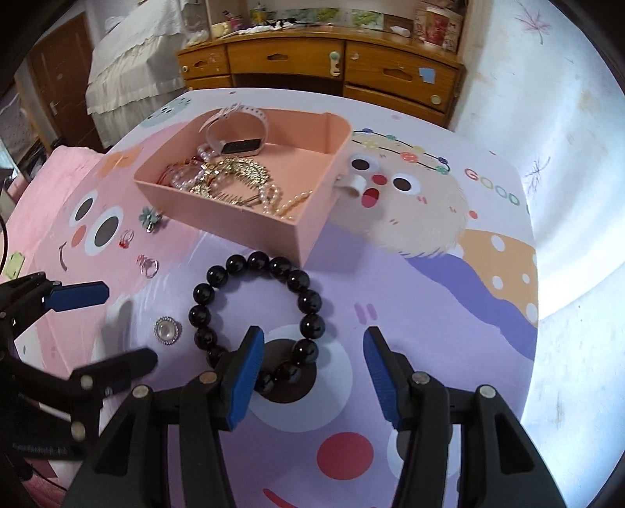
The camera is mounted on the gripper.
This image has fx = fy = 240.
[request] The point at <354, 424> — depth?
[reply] 4.7 inches.
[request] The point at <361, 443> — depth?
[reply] 4.5 inches.
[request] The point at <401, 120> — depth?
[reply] 10.7 inches.
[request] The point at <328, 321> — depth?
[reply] 5.9 inches.
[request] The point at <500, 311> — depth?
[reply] 5.8 inches.
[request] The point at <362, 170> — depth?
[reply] 8.5 inches.
